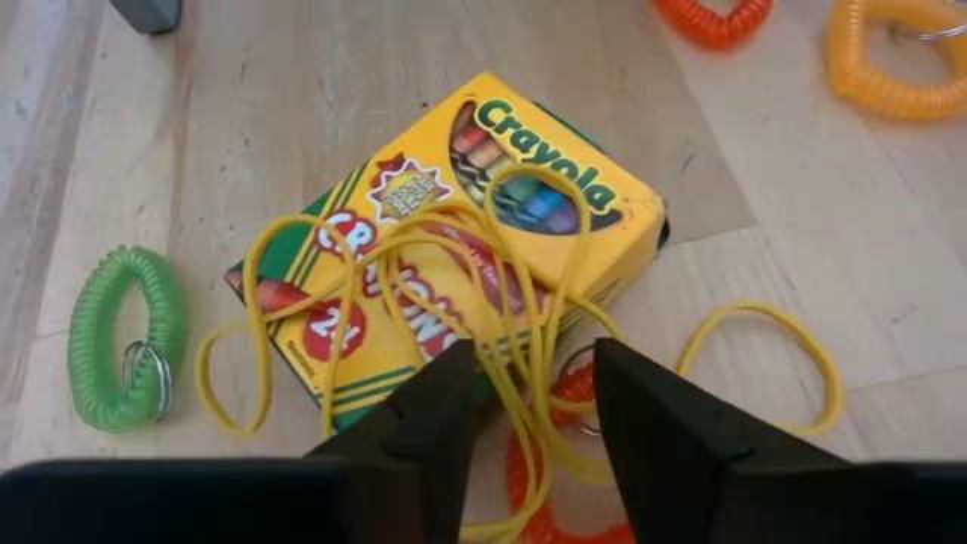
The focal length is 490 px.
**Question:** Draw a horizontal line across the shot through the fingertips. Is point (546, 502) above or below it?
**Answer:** In the shot, point (546, 502) is below the fingertips.

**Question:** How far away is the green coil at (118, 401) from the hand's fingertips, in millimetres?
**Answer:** 124 mm from the fingertips.

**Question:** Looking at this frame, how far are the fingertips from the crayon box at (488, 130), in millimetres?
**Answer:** I estimate 71 mm.

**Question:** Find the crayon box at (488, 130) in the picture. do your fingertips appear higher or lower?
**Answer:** The fingertips are lower in the picture.

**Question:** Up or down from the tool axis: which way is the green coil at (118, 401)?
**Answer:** It's down in the gripper's frame.

